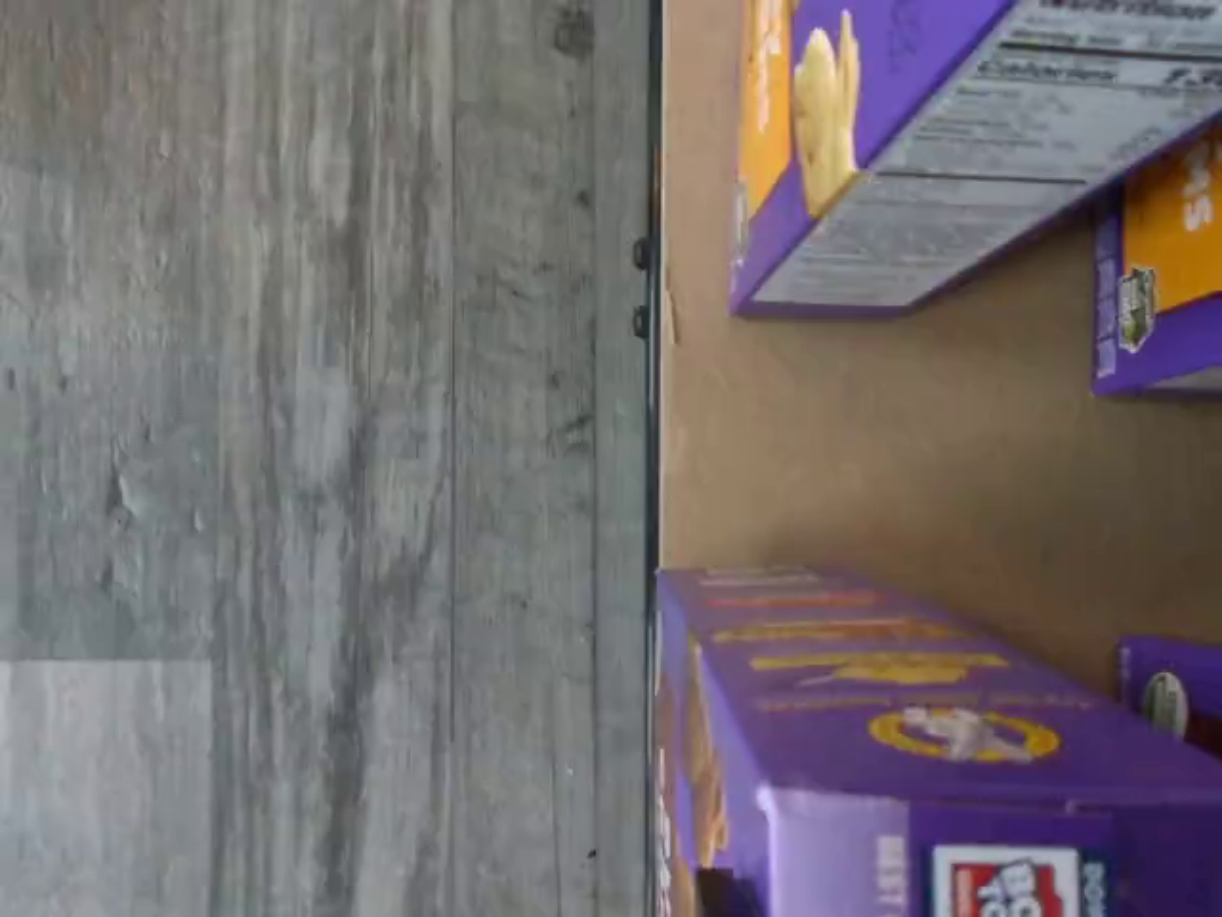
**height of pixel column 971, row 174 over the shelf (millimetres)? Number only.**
130

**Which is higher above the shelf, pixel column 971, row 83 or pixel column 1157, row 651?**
pixel column 971, row 83

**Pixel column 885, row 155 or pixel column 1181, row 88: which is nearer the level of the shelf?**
pixel column 885, row 155

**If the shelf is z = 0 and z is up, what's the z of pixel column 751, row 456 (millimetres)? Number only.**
0

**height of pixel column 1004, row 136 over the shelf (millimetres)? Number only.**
148

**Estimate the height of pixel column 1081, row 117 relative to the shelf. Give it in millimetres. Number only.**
156

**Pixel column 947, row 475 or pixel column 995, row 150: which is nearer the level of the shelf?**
pixel column 947, row 475

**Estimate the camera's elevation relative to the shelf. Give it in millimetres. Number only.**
318

